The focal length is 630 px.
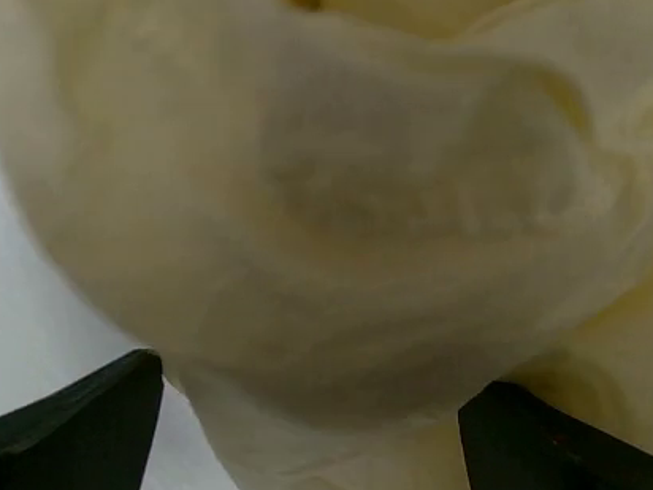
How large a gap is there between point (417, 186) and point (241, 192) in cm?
3.4

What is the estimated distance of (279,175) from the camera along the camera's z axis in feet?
0.394

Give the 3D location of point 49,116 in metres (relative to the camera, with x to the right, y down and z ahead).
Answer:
(-0.056, -0.026, 0.129)

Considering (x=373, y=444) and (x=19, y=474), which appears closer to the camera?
(x=19, y=474)

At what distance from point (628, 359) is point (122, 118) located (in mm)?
112

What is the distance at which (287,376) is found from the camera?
0.428 ft

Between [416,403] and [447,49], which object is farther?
[416,403]

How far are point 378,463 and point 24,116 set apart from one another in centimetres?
10.8

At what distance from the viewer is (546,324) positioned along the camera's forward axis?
4.57 inches

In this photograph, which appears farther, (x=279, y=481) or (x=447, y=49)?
(x=279, y=481)

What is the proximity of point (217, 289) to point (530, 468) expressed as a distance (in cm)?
7.0

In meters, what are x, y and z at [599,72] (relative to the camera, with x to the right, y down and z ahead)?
(0.045, -0.029, 0.105)

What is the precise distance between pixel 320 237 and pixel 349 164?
15 mm

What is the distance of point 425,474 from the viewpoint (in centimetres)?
14.1

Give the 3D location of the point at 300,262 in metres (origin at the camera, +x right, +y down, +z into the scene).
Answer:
(-0.005, 0.004, 0.121)

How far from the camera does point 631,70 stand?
0.106m

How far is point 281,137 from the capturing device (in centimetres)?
11.8

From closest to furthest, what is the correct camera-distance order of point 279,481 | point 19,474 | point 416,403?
1. point 19,474
2. point 416,403
3. point 279,481

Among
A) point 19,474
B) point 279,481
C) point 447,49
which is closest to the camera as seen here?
point 19,474

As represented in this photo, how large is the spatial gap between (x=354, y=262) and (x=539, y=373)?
44 mm

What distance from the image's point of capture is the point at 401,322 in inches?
4.70

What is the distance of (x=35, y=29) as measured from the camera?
0.122 metres

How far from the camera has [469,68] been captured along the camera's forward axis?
0.349 feet
